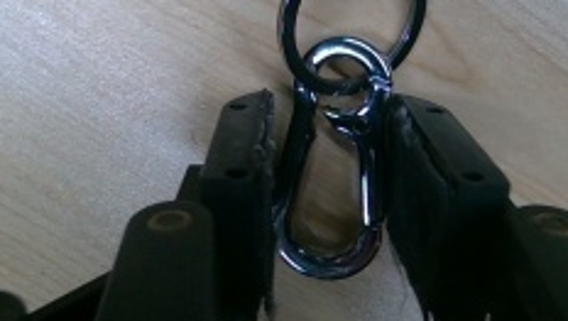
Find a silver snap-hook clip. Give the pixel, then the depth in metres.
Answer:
[366,175], 0.098 metres

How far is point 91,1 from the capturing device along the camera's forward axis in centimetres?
10.1

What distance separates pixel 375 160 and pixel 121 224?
0.057 m

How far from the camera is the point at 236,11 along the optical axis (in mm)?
101

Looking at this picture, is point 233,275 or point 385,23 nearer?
point 233,275

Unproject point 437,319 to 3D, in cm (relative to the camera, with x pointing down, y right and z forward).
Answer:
(2.3, 2.2, 7.9)

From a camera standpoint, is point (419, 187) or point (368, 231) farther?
point (368, 231)

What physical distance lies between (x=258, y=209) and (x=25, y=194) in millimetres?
65

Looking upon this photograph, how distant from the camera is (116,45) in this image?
0.339 ft

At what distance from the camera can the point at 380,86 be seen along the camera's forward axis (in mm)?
94

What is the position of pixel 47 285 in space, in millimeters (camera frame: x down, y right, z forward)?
(27, -52, 120)

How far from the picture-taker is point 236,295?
3.04 inches

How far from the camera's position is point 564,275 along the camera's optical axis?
6.2cm

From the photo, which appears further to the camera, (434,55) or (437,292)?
(434,55)

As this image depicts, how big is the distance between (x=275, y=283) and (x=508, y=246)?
60 millimetres

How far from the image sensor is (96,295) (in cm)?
6.9

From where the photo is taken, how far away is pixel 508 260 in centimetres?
6.9

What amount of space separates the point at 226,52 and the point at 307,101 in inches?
0.88
